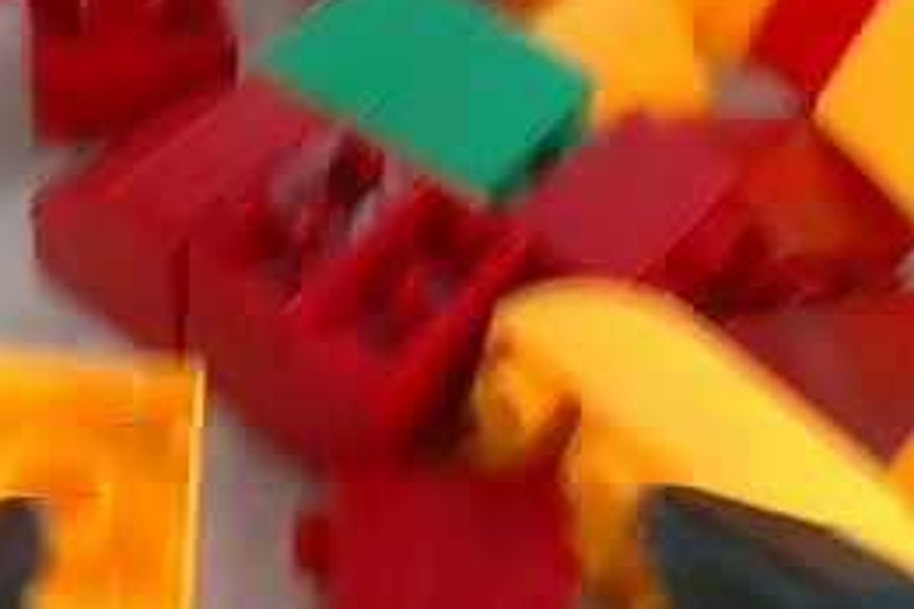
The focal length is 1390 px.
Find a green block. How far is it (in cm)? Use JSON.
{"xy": [435, 71], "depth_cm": 17.3}
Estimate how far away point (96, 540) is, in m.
0.134
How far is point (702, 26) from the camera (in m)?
0.212
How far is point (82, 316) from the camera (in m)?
0.185
